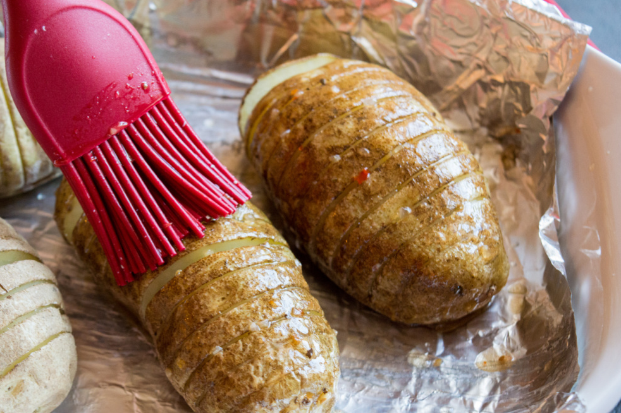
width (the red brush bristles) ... 0.042 m.
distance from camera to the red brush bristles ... 0.248 m.
